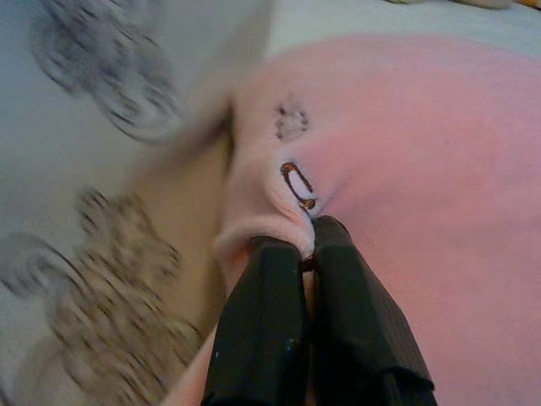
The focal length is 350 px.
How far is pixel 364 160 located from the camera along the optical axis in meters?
0.113

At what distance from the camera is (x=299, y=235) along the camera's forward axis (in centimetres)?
8.3

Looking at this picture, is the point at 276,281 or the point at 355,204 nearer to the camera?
the point at 276,281

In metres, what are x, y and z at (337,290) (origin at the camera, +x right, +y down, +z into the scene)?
(0.012, 0.017, 0.067)

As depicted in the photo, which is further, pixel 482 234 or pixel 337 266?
pixel 482 234

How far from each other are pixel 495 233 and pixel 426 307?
4.0cm

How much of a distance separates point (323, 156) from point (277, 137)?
0.016 meters

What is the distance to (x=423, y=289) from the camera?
0.319ft

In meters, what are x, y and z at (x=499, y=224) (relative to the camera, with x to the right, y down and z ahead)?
(0.075, 0.007, 0.114)

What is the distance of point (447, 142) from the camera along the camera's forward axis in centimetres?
12.6

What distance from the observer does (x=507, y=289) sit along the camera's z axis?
0.100 m

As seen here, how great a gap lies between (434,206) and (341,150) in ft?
0.116

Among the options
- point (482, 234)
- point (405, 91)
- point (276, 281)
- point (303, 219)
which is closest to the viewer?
point (276, 281)

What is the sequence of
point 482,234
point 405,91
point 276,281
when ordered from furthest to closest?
point 405,91 → point 482,234 → point 276,281

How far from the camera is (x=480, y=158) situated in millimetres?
126

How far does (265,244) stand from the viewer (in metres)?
0.080

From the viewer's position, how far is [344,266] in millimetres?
73

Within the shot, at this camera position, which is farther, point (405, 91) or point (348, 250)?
point (405, 91)

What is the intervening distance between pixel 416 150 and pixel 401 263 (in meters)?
0.042

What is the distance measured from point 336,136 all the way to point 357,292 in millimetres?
62

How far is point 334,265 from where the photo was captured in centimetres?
7.3

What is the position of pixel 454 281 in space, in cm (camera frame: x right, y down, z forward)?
(5.2, 2.3, 10.0)

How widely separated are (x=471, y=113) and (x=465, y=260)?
65 mm
